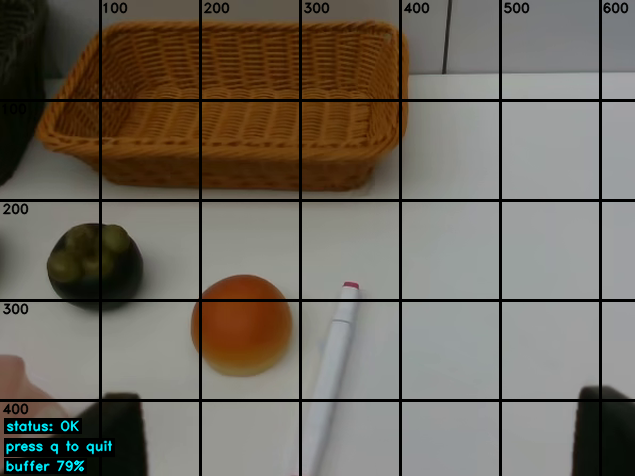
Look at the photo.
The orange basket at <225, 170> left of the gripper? yep
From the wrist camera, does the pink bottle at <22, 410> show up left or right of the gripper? I'd say left.
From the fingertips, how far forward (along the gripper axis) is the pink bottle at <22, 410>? 7.2 in along the approach axis.
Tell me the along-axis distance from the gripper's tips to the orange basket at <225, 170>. That'd be 16.3 in.
